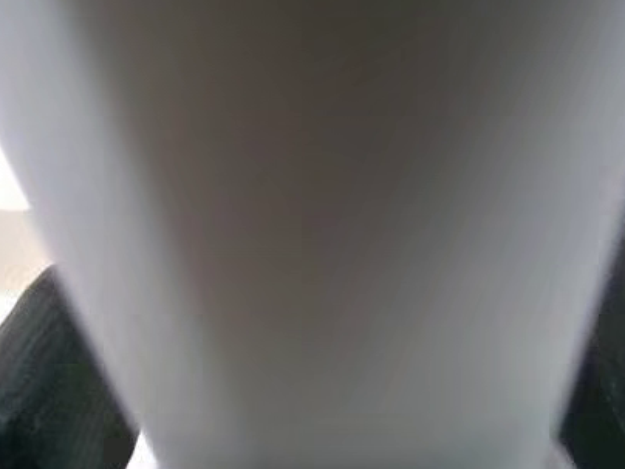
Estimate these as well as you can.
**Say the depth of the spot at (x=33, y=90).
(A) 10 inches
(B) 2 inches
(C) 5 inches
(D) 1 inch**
(B)

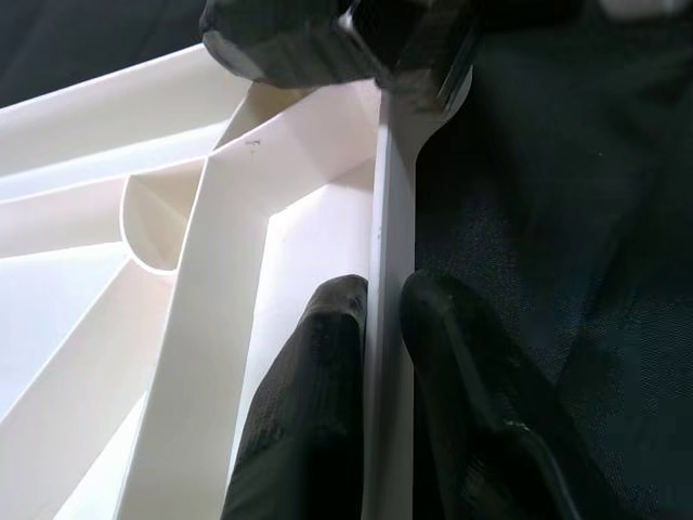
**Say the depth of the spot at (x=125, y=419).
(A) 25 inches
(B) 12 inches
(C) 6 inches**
(C)

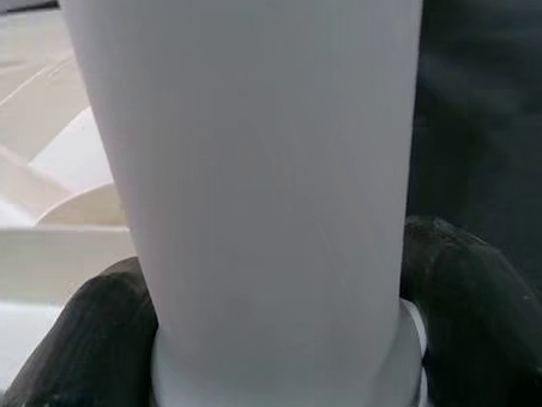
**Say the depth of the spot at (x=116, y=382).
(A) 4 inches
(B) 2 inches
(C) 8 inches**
(B)

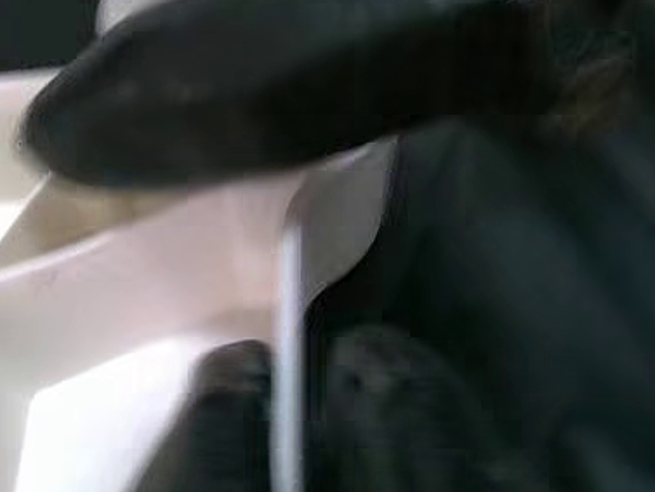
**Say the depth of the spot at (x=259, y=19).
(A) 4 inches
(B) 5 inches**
(A)

